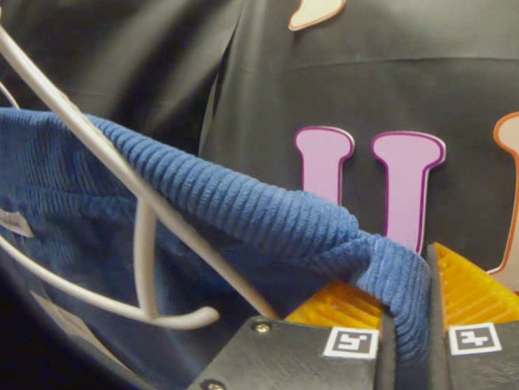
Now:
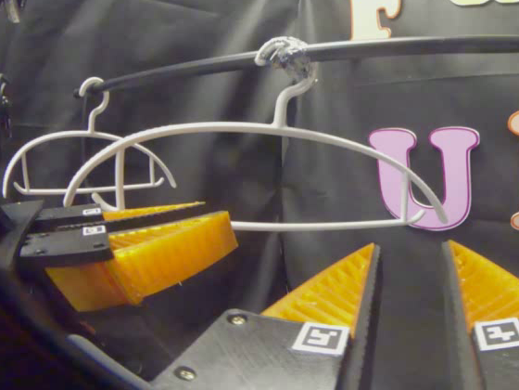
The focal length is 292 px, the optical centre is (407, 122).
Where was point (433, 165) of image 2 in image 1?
[373, 187]
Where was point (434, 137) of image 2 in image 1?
[378, 145]
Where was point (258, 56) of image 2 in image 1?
moved
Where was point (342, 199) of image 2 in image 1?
hidden
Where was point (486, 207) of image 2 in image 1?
hidden
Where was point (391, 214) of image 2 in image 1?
hidden
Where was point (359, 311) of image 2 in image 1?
on the gripper
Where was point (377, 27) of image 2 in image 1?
out of view
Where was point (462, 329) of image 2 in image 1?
on the gripper
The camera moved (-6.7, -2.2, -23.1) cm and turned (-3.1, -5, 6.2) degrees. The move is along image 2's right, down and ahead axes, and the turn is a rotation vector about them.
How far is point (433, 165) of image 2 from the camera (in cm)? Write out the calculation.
Same point in image 1: (373, 187)
Lens distortion: too large to triangulate
Depth ≈ 69.9 cm
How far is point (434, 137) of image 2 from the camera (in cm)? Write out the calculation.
Same point in image 1: (378, 145)
Lens distortion: small
Without the rotation = (378, 145) rotated by (3.1, 5, -6.2) degrees = (405, 131)
Shift in x = 405 − 434 = -29 px
Pixels from centre = 405 − 407 = -2 px
Depth = (focal length × move right − pixels from centre × move ahead) ÷ shift = (292 × (-6.7) − (-2) × (-23.1)) ÷ (-29) = (-1956.4 − 46.2) ÷ (-29) = -2002.6 ÷ (-29) = 69.1 cm
